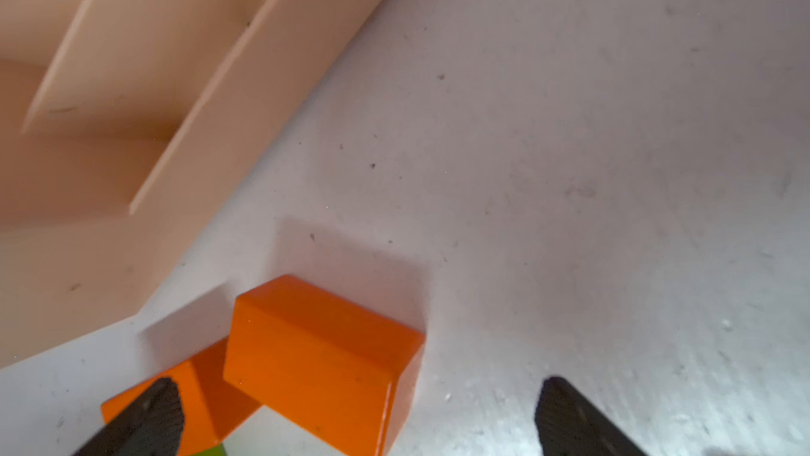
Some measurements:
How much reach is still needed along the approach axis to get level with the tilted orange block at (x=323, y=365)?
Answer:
2.3 centimeters
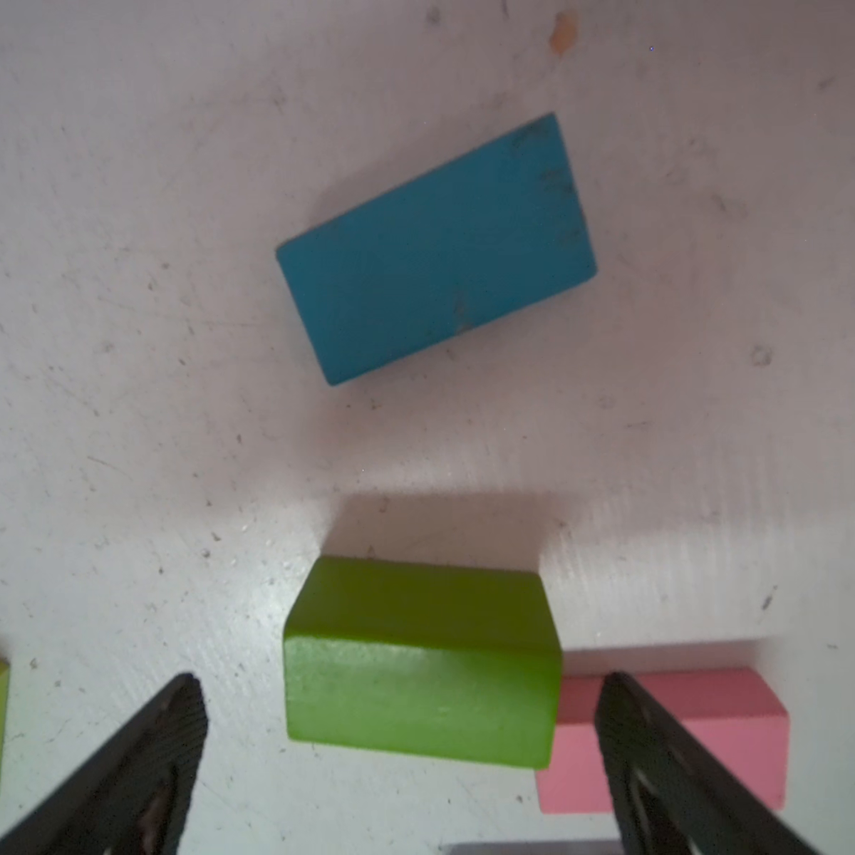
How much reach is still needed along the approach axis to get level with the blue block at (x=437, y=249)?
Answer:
3.9 centimeters
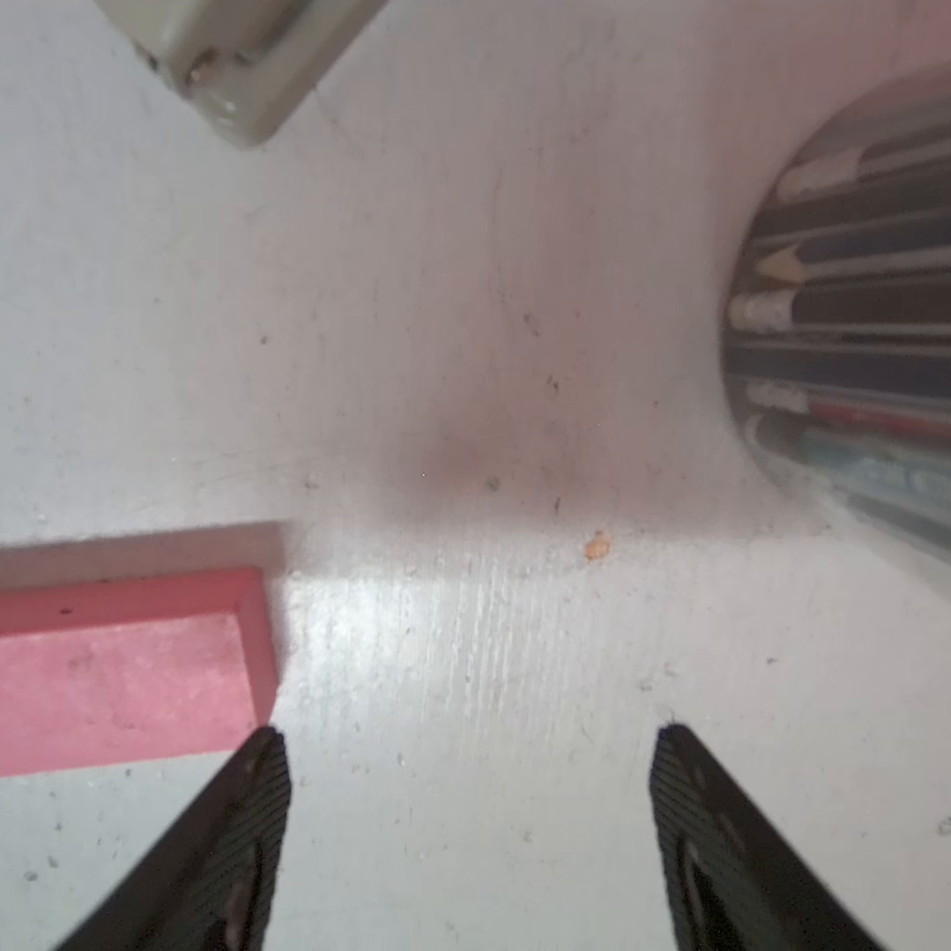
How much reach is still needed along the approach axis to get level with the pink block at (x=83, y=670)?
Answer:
1.3 centimeters
